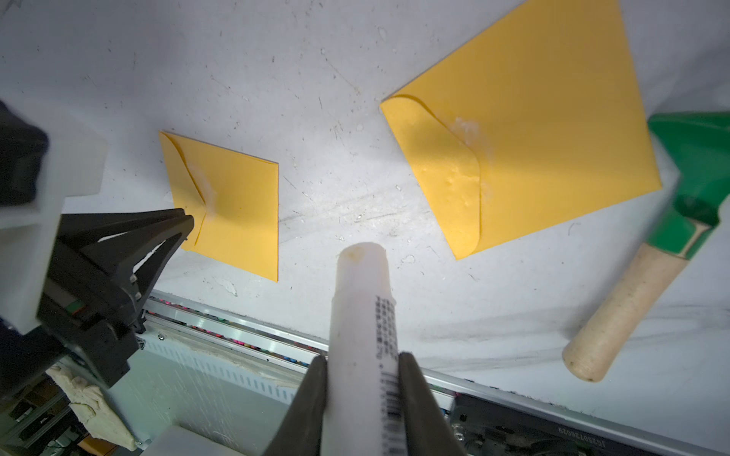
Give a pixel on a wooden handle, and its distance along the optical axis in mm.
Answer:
(624, 316), 145 mm

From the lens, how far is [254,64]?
16.7 centimetres

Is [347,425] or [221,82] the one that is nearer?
[347,425]

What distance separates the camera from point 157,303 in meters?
0.334

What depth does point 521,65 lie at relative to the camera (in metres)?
0.129

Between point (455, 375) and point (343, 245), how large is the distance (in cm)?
15.3

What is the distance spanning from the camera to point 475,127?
14.5 centimetres

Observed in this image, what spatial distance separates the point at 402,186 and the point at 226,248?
180 mm

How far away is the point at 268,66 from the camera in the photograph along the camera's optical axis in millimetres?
165

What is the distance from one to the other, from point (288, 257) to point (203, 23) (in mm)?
167

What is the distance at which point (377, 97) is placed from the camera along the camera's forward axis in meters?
0.154

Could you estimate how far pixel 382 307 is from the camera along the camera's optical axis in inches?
3.53

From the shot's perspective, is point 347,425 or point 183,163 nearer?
point 347,425

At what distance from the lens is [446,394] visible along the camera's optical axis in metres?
0.248

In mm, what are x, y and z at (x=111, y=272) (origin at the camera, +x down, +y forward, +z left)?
(26, 144, 140)

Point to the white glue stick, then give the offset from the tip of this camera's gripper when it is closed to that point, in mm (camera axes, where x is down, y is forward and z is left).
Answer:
(362, 308), offset (-24, -8, 0)

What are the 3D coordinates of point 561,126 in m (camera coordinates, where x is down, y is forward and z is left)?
(-0.047, 0.134, -0.105)

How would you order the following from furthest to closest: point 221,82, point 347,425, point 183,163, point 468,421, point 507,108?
1. point 468,421
2. point 183,163
3. point 221,82
4. point 507,108
5. point 347,425

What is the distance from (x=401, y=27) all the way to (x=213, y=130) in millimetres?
151
